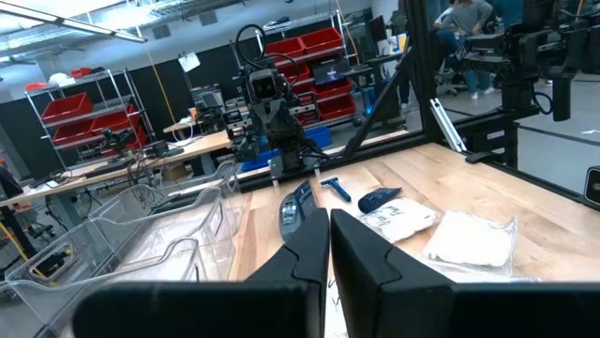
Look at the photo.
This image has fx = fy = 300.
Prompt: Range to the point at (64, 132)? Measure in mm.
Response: Estimated at 3916 mm.

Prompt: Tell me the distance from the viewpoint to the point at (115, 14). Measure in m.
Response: The camera is 3.817 m from the point at (115, 14).

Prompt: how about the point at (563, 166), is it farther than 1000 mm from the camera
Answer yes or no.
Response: Yes.

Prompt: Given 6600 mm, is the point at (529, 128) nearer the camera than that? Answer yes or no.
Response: Yes.

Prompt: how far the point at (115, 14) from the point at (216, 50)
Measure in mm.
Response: ~1278 mm

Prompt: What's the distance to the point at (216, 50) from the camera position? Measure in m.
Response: 4.136 m, roughly.

